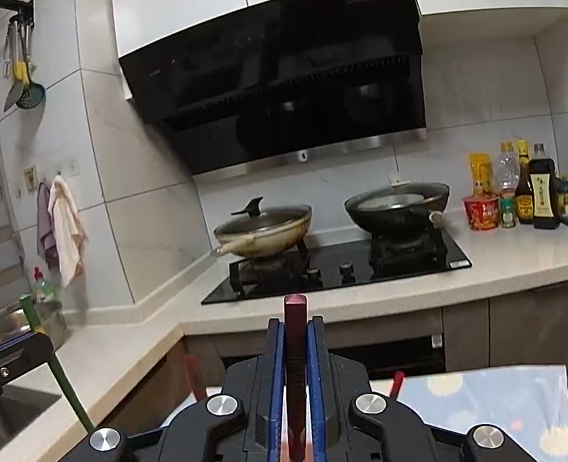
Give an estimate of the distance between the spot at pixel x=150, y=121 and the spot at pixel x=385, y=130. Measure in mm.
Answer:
Roughly 789 mm
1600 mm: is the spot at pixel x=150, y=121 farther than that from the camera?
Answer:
No
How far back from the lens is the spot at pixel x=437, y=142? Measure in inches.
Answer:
Roughly 50.2 in
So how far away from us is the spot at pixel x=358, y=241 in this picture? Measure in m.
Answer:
Roughly 1.360 m
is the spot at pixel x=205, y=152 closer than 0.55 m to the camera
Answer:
No
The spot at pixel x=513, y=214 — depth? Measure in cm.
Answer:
Roughly 109.5 cm
